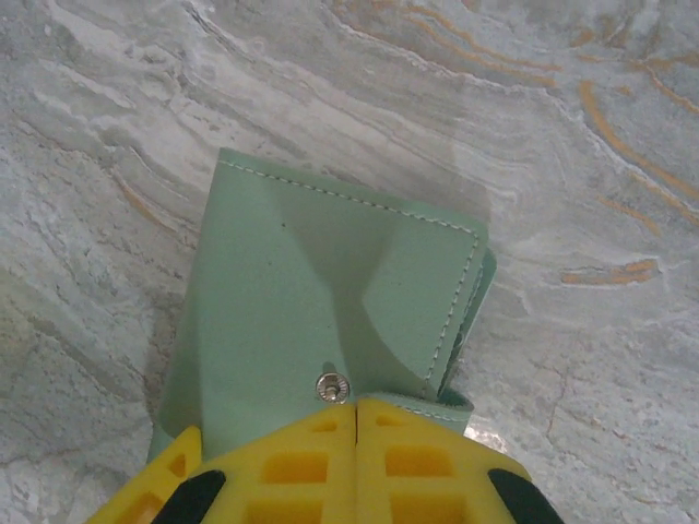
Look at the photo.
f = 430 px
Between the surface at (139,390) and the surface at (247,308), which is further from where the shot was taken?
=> surface at (139,390)
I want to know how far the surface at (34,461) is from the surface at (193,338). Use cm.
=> 9.3
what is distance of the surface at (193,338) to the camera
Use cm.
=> 11.9
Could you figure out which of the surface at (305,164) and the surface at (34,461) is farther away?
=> surface at (34,461)
